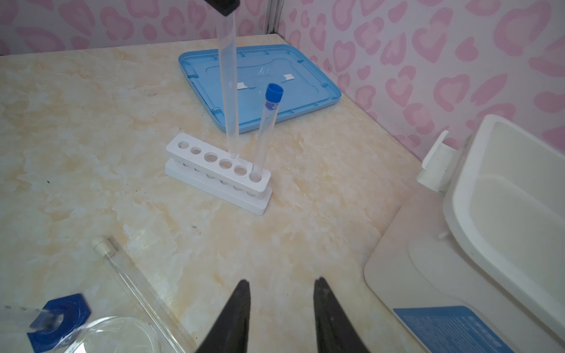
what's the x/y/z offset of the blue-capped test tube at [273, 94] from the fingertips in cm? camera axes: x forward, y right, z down (9.0, -0.6, -12.1)
